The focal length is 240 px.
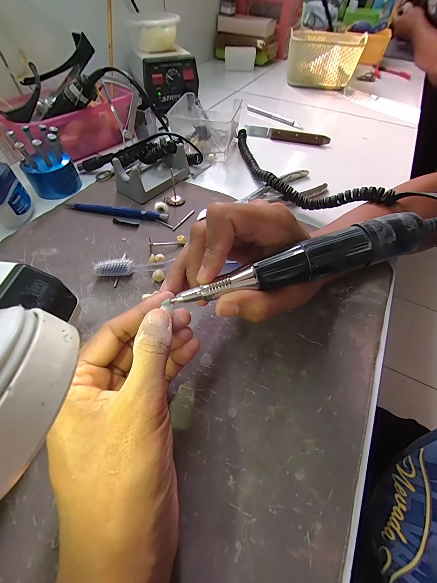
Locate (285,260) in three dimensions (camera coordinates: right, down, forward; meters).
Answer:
(0.041, -0.019, 0.148)

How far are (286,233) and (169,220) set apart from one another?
188 millimetres

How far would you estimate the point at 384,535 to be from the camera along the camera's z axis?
228 mm

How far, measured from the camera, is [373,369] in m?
0.20

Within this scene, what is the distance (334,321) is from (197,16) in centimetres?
107.5

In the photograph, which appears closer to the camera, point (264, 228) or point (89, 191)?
point (264, 228)

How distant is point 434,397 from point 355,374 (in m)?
1.10

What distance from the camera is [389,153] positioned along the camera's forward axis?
579 mm

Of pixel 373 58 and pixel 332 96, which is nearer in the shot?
pixel 332 96

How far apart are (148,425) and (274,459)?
10.1cm

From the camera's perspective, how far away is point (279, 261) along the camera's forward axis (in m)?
0.15

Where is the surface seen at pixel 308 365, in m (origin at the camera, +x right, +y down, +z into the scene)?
(0.074, 0.061, 0.201)

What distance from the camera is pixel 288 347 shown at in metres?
0.21

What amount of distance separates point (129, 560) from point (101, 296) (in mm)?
191

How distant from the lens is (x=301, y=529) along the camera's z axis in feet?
0.47

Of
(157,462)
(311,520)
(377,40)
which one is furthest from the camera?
(377,40)

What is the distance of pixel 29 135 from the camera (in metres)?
0.30

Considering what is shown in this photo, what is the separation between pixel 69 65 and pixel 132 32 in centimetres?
16.1

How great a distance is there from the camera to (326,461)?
0.16 m

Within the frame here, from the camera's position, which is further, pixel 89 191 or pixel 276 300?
pixel 89 191

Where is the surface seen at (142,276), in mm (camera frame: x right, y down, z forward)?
(-78, -15, 249)

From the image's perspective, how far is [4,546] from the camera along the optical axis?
0.448 ft

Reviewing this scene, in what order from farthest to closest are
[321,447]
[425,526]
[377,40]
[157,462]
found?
[377,40], [425,526], [321,447], [157,462]
